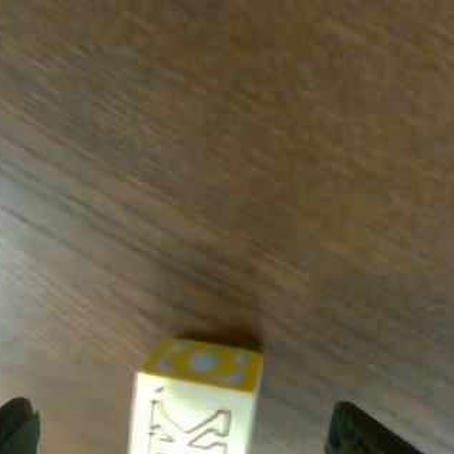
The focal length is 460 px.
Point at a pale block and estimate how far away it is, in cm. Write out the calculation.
Pixel: (198, 379)
Opposite edges: (133, 409), (251, 428)
Size in the image = √((251 − 133)² + (428 − 409)²) = 120 px
Real size ≈ 3.0 cm
Distance from the camera = focal length × real size ÷ size in the image = 460 × 3.0 ÷ 120 = 11.5 cm
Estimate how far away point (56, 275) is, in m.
0.151
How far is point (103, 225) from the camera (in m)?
0.145
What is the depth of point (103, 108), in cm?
14.1
